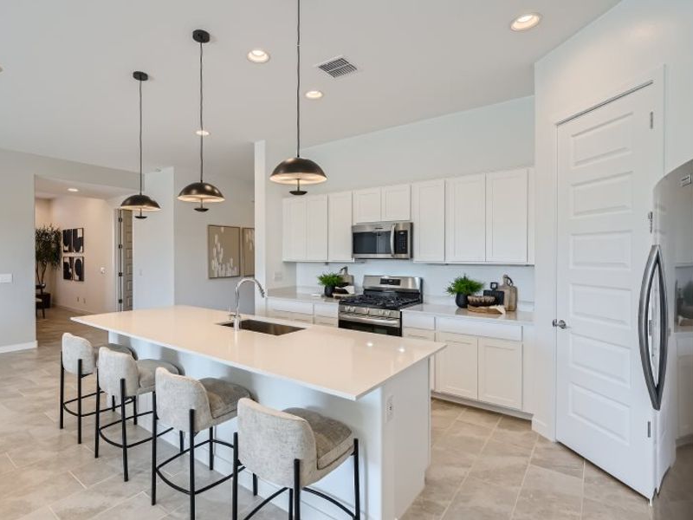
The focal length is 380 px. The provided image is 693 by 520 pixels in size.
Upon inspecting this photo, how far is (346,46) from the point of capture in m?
2.82

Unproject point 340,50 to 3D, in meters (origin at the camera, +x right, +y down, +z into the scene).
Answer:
(-0.06, -1.59, 2.88)

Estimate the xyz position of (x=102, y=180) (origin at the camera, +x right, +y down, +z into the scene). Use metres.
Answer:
(-4.30, -1.40, 6.22)

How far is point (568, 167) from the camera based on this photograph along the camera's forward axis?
9.60 ft

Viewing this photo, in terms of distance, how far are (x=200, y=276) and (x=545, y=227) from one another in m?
5.68

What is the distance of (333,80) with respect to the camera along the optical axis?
3.34 m

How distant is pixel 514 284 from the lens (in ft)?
13.1

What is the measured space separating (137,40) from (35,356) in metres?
4.81

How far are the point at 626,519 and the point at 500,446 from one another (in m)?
0.86

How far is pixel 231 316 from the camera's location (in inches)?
126

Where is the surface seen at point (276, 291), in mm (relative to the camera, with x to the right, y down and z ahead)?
(-980, 432, 5119)

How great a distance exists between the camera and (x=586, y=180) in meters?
2.78

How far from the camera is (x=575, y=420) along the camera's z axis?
9.54 ft

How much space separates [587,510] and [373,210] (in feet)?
10.4

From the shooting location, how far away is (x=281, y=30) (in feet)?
8.50

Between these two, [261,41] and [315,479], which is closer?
[315,479]

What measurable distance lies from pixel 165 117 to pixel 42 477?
3.53 metres

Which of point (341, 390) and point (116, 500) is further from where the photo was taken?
point (116, 500)

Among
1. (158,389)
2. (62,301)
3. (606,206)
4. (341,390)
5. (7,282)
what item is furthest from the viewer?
(62,301)

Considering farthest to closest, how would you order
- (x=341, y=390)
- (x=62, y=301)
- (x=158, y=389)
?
(x=62, y=301) → (x=158, y=389) → (x=341, y=390)

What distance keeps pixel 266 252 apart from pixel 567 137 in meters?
3.50

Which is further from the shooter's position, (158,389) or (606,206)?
(606,206)

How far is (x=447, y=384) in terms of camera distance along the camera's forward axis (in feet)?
12.2
